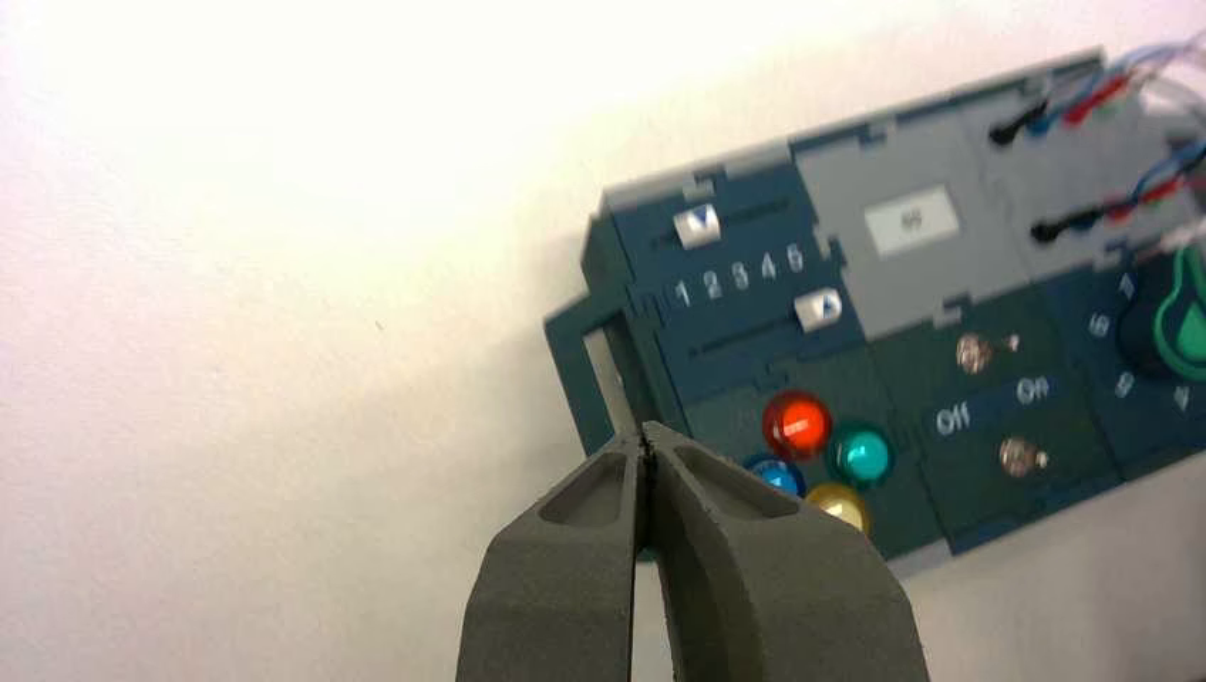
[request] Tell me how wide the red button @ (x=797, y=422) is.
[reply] I'd say 3 centimetres.
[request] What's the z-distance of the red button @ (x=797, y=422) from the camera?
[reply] Roughly 28 centimetres from the viewpoint.
